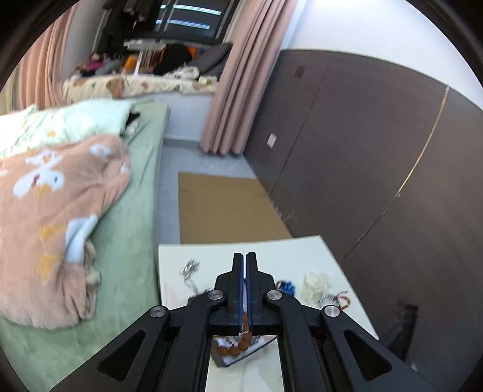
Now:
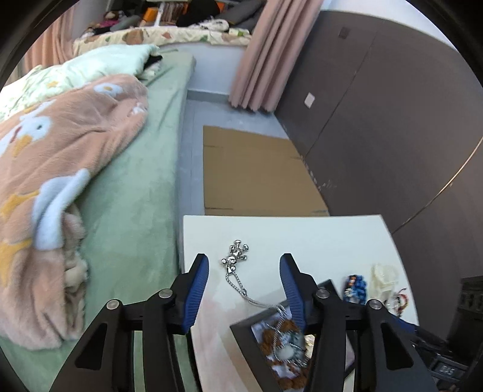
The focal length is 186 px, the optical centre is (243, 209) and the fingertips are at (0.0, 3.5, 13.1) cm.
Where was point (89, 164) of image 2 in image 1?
[97, 210]
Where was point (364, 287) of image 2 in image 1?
[292, 289]
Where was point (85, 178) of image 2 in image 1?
[95, 220]
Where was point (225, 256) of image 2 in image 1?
[183, 268]
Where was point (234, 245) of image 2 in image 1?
[189, 262]
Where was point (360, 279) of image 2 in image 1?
[289, 284]
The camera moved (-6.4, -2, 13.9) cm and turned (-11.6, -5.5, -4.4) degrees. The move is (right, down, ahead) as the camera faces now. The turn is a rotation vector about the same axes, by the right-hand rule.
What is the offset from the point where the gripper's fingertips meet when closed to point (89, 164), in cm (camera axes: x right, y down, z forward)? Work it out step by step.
In image 1: (97, 210)
Lens distortion: too large to triangulate
Estimated depth ≈ 18.7 cm
Right of the camera ≈ -21.3 cm
Down from the camera ≈ -6.3 cm
Offset = (right, down, depth) - fingertips = (-21.3, -6.3, 18.7) - (0.0, 3.5, 13.1) = (-21.3, -9.8, 5.6) cm
Would closing now pinch that exact spot? no
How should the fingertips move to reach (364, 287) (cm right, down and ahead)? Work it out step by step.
In image 1: (292, 289)
Lens distortion: too large to triangulate
Estimated depth ≈ 22.7 cm
Right of the camera ≈ 19.0 cm
Down from the camera ≈ 12.1 cm
Offset = (right, down, depth) - fingertips = (19.0, 12.1, 22.7) - (0.0, 3.5, 13.1) = (19.0, 8.6, 9.6) cm
Would closing now pinch that exact spot? no
